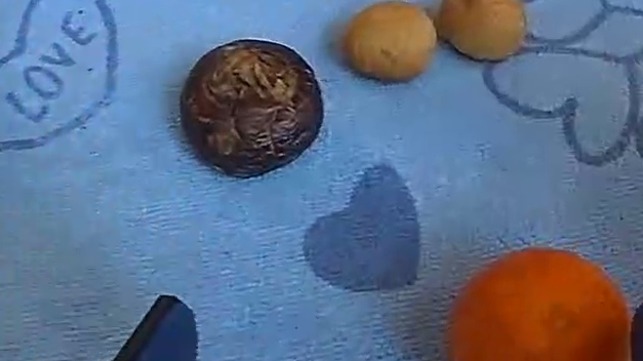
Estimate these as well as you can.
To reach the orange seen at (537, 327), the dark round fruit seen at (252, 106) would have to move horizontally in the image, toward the right.
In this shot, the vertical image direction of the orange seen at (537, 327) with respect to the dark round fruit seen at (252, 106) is down.
